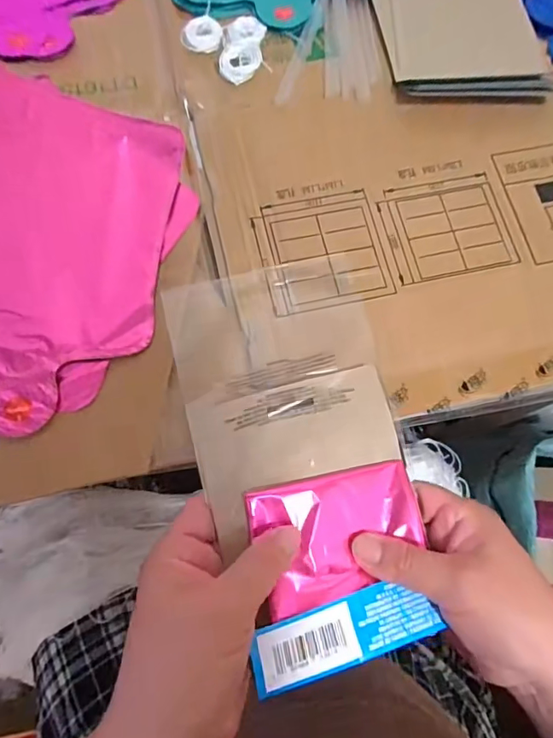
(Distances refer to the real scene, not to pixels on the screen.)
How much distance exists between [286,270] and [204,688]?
0.764 feet

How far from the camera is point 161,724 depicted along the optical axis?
20.0cm

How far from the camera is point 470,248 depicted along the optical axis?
1.098 feet

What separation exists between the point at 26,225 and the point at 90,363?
0.369ft

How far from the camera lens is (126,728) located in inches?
7.97

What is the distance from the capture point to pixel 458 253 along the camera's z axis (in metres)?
0.334

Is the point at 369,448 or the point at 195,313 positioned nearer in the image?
the point at 369,448

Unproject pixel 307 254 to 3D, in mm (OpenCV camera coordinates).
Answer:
(21, -76, 330)

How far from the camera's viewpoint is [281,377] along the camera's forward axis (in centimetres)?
29.7

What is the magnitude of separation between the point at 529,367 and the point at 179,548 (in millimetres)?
235

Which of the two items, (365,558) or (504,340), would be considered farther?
(504,340)

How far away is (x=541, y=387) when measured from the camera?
1.016 feet

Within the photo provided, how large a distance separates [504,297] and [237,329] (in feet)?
0.577

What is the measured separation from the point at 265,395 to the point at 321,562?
95 millimetres

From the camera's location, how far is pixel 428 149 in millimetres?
358

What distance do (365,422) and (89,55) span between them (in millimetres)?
347

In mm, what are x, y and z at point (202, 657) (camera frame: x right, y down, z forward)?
(-32, 123, 212)

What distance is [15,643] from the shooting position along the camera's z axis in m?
0.459

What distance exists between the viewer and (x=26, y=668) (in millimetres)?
454

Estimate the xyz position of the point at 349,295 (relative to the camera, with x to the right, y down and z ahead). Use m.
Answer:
(0.047, -0.047, 0.321)

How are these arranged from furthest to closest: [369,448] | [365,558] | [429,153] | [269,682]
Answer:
1. [429,153]
2. [369,448]
3. [365,558]
4. [269,682]

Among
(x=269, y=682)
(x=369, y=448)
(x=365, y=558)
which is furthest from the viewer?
(x=369, y=448)

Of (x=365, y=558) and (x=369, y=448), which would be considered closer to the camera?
(x=365, y=558)
